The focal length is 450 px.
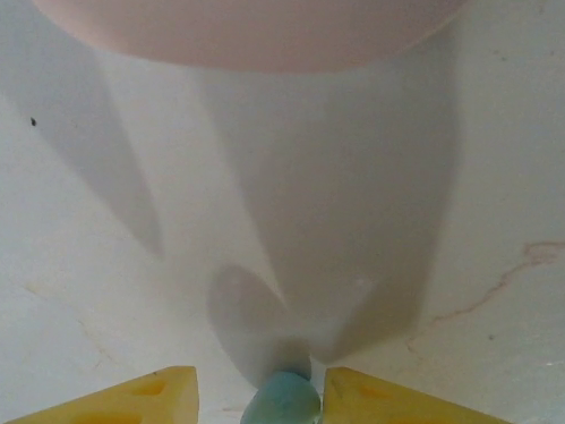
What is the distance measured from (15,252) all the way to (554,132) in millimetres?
121

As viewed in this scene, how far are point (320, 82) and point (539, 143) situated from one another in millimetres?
32

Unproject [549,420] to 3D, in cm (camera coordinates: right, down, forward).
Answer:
(4.9, 3.8, 8.3)

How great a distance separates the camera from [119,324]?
0.11m

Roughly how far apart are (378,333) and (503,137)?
42 mm

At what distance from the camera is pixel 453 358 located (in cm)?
8.4

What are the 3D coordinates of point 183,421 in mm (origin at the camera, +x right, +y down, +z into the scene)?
(-18, 38, 78)

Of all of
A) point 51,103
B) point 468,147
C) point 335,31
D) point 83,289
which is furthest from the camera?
point 83,289

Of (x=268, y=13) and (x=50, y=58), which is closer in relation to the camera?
(x=268, y=13)

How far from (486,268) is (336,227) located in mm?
25

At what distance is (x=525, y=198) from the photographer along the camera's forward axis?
0.224 ft

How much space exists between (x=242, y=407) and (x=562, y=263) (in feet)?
0.26

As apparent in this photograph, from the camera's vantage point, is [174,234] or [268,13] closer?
[268,13]

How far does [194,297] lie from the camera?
0.10 metres

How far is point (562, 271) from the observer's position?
0.233 feet

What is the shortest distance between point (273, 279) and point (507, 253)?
0.137 ft

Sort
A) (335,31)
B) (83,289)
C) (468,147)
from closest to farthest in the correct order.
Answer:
1. (335,31)
2. (468,147)
3. (83,289)

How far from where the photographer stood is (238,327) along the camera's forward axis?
3.87 inches

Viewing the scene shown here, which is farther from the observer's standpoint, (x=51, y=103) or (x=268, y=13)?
(x=51, y=103)

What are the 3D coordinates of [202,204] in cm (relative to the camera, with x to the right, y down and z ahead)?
(-1.6, -0.1, 8.7)

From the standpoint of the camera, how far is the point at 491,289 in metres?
0.08

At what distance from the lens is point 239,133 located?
0.08 meters

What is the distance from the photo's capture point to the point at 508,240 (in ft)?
0.23
